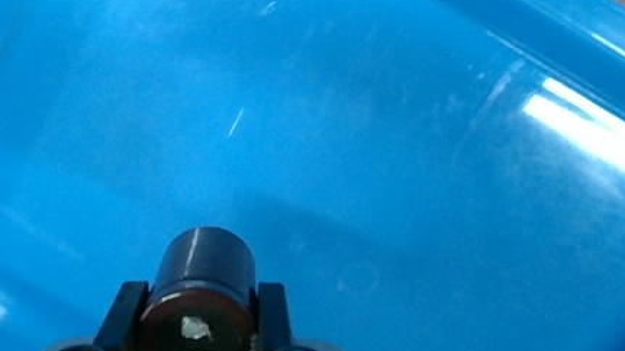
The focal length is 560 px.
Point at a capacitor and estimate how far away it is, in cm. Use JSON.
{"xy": [197, 328], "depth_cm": 13.6}
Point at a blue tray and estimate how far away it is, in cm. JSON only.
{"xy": [192, 15], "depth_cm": 21.2}
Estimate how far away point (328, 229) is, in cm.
22.8
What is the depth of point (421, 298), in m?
0.232
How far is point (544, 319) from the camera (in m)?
0.229
